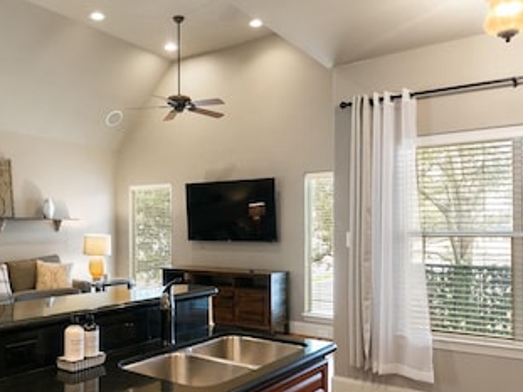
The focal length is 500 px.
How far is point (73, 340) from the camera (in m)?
1.772
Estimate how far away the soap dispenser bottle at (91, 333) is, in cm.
182.9
